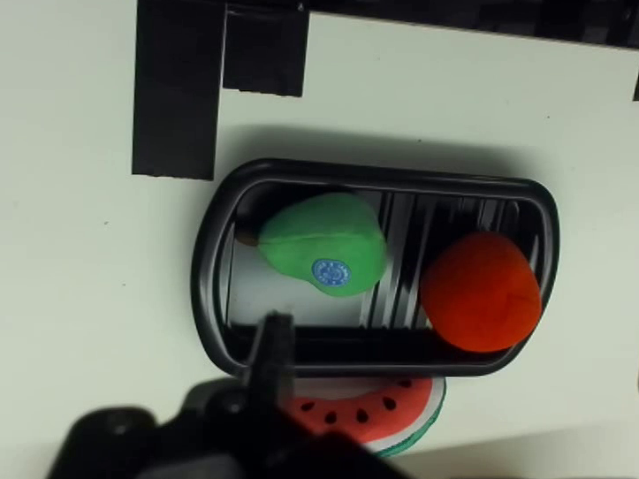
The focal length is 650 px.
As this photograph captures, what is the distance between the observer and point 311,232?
392 millimetres

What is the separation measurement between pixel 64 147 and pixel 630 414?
0.51 meters

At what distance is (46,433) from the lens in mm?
461

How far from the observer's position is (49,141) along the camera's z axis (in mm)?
394

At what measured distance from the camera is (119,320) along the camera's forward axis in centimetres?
44.2

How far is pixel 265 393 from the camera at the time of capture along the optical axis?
0.12 meters

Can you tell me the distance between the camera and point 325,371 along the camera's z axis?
1.498 feet

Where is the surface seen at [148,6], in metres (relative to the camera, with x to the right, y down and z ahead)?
(-0.098, -0.134, 0.379)

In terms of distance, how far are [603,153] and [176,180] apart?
0.30m

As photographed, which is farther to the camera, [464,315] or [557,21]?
[557,21]

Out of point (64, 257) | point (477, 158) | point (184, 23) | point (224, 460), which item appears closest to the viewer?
point (224, 460)

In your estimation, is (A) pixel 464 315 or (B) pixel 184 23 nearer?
(B) pixel 184 23

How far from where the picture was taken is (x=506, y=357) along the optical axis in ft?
1.59

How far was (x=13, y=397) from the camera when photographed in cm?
44.6

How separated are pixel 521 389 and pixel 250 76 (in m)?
0.33

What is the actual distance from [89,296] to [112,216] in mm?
58

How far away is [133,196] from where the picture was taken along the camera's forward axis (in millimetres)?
415

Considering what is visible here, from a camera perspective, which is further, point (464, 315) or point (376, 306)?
point (376, 306)

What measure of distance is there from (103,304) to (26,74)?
0.15 meters

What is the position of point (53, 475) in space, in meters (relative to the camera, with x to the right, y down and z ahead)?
(-0.040, 0.035, 0.097)

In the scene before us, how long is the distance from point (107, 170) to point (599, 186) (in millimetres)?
348

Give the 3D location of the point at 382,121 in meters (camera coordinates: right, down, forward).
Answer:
(0.042, -0.078, 0.430)

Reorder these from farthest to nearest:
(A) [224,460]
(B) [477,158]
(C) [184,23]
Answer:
(B) [477,158]
(C) [184,23]
(A) [224,460]
